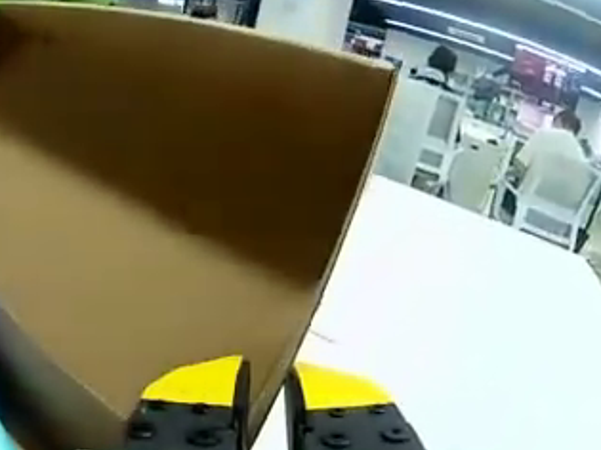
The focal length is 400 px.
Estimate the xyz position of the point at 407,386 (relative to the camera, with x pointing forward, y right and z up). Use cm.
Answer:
(32.4, 9.6, -14.2)

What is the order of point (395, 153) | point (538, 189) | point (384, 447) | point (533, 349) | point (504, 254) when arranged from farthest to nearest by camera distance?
point (538, 189), point (395, 153), point (504, 254), point (533, 349), point (384, 447)

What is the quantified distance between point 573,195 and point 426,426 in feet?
7.881

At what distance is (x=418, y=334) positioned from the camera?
15.62 inches

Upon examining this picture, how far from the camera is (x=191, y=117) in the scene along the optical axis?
0.581 ft

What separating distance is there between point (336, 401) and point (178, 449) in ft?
0.128

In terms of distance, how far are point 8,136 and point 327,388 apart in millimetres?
233

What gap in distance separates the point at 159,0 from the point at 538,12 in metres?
5.227

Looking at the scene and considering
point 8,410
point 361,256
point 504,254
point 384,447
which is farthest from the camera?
point 504,254

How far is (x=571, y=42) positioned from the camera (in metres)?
4.304

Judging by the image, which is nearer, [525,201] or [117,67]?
[117,67]

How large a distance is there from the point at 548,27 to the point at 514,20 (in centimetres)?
52.6

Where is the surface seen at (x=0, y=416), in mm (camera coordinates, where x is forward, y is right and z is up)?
(165, -167, -120)

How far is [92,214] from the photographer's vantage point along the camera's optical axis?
0.175 meters

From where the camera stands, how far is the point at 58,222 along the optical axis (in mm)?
176

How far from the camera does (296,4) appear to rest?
16.692 feet

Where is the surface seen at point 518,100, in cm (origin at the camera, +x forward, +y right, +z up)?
(276.5, 177.7, 93.5)

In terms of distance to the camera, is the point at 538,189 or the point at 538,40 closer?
the point at 538,189

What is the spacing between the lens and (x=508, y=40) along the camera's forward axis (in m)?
4.786

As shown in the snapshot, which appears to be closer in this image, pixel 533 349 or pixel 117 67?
pixel 117 67

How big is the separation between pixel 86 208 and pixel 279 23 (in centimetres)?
575.2

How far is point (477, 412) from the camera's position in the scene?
30.3cm

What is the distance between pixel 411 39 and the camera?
5.069 m
